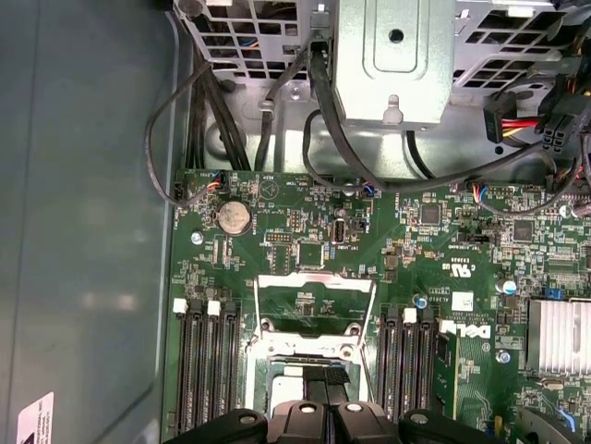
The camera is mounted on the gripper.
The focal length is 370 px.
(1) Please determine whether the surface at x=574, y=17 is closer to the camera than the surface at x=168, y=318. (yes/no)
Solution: yes
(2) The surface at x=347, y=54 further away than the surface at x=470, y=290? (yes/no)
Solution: no
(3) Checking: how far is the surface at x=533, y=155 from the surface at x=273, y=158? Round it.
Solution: ~0.17 m
